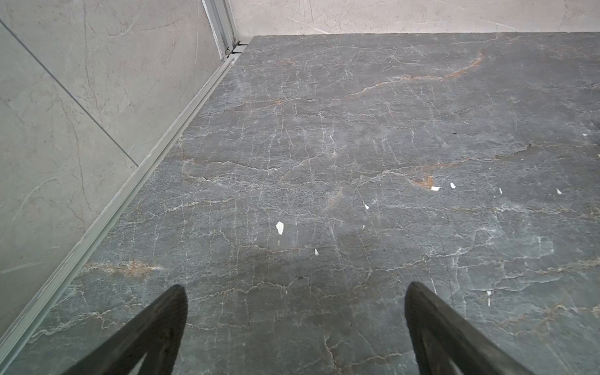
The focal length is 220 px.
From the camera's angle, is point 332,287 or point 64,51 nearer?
point 332,287

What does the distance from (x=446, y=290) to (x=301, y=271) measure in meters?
0.095

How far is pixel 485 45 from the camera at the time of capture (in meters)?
0.311

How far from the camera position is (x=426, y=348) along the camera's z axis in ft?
0.281

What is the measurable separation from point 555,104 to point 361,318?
0.288m

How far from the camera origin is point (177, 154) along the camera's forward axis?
0.253 meters

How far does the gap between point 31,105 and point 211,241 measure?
20.2 centimetres

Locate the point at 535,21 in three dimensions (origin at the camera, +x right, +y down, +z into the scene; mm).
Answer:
(333, -221, 312)

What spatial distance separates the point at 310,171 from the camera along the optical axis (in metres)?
0.213

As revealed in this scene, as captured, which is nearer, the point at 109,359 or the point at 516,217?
the point at 109,359

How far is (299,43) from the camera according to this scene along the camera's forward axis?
37.9 cm

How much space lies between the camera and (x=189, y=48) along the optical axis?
0.346 meters

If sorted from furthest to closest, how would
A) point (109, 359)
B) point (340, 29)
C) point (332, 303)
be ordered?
point (340, 29)
point (332, 303)
point (109, 359)

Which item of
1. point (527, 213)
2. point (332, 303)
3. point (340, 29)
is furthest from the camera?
point (340, 29)

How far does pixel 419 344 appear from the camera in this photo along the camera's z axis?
0.089 m

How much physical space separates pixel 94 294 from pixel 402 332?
8.60 inches

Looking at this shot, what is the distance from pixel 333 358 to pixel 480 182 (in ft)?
0.562

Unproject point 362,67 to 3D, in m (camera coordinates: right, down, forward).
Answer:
(0.088, -0.158, 0.309)

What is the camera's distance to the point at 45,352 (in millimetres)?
150

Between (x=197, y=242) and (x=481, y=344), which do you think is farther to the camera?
(x=197, y=242)

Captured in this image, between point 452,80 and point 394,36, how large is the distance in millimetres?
141

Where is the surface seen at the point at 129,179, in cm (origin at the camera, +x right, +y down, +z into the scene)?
(-21.7, -1.0, 27.9)

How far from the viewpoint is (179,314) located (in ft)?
0.306
